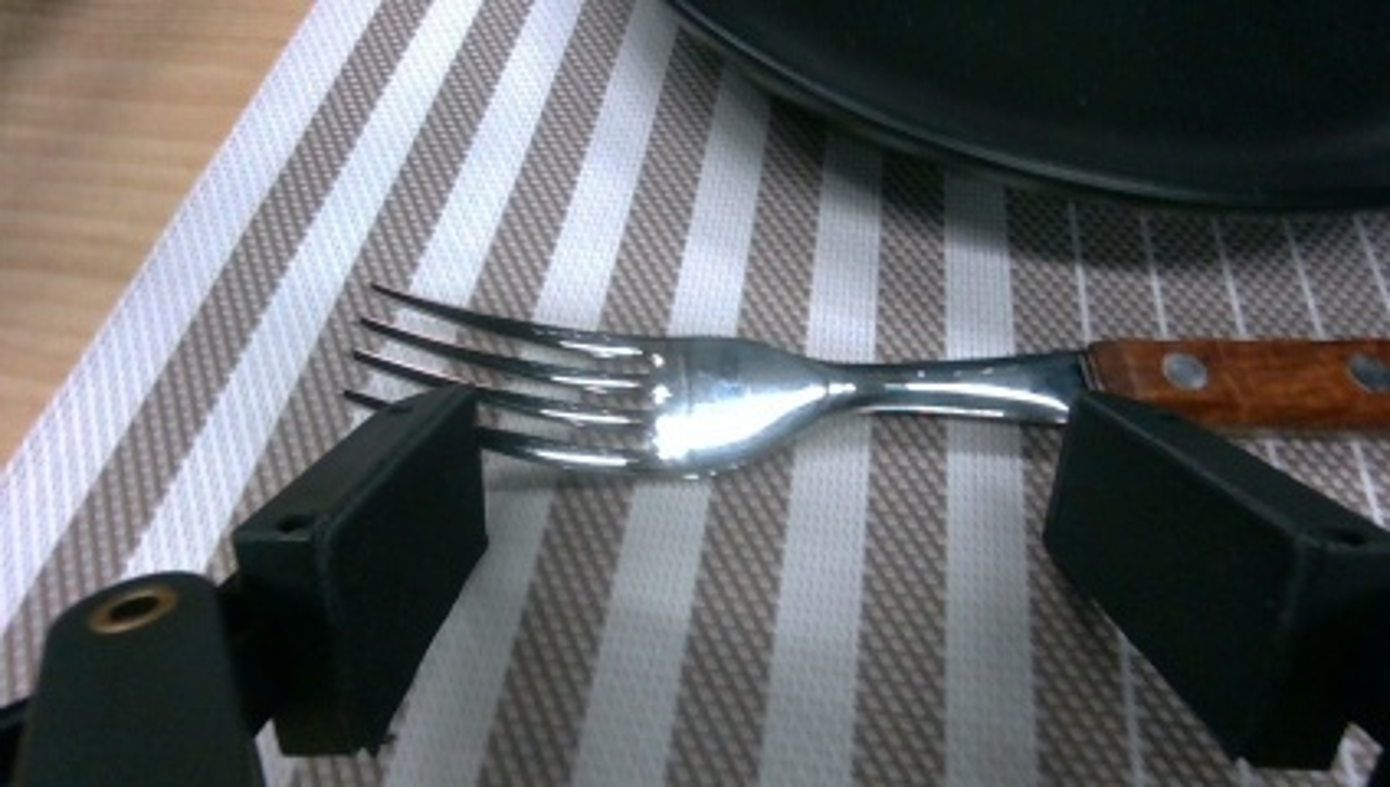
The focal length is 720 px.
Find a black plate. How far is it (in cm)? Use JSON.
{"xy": [1194, 103], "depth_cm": 13.0}
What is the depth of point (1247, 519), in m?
0.062
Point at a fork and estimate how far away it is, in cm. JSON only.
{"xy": [696, 401], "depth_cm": 11.0}
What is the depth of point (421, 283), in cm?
12.3
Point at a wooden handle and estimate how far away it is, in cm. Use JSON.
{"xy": [1290, 385], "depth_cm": 10.1}
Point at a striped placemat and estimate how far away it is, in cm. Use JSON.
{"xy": [804, 621], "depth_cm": 9.6}
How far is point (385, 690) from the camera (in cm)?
6.8
